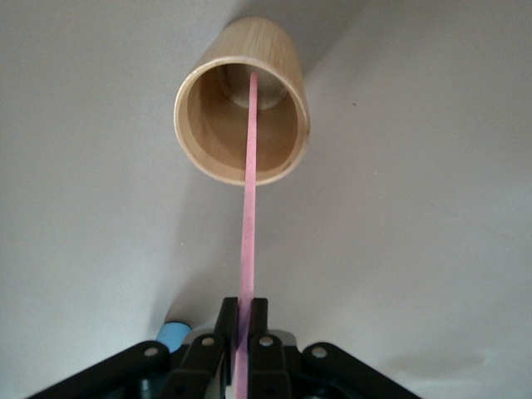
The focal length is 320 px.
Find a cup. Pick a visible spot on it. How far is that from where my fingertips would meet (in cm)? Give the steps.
Where the fingertips would meet: at (246, 317), depth: about 16.4 cm
Cup: at (213, 95), depth: about 26.5 cm
Ahead = object depth - fingertip depth = 26.5 - 16.4 = 10.1 cm
Right of the fingertips: about -3.4 cm
Down from the fingertips: about -14.7 cm
Total distance = sqrt(ahead^2 + right^2 + down^2) = sqrt(10.1^2 + (-3.4)^2 + (-14.7)^2) = 18.2 cm
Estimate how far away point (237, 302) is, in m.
0.15
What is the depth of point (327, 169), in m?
0.36
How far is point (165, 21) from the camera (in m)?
0.27
